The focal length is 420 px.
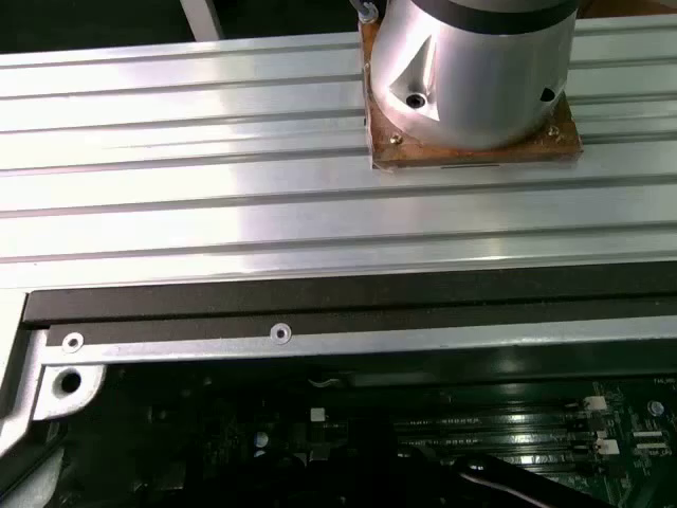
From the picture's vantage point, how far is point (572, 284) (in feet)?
0.421
